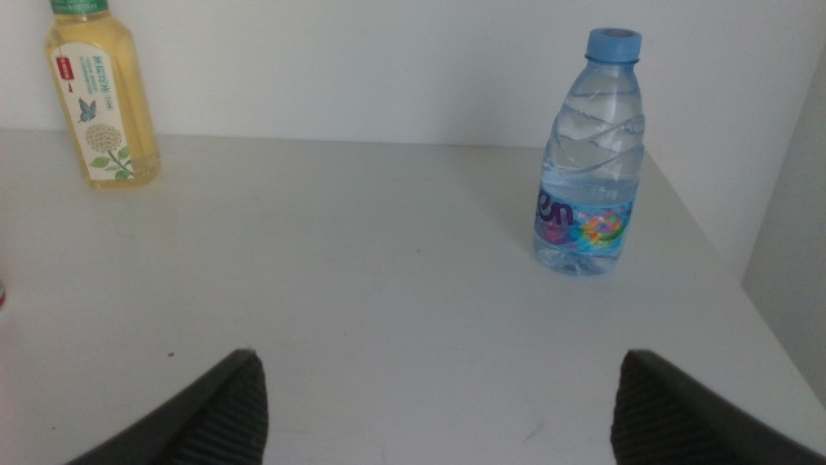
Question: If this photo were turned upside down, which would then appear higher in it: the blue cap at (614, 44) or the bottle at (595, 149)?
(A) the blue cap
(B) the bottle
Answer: B

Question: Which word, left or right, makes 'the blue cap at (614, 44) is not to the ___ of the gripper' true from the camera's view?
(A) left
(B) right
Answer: A

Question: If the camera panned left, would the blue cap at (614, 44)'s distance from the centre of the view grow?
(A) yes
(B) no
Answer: A

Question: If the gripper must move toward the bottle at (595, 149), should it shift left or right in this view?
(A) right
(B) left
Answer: A

